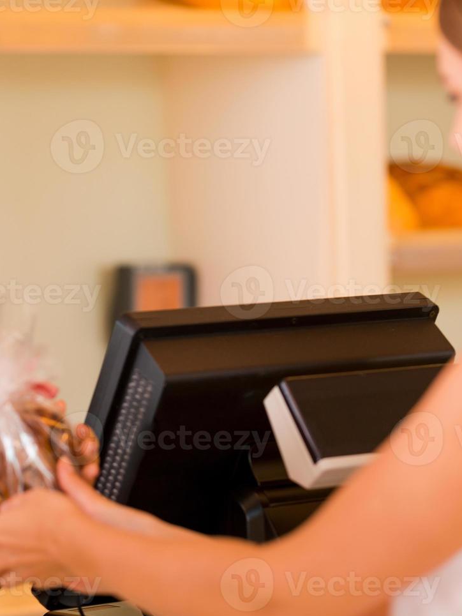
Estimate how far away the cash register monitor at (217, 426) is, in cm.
176.2
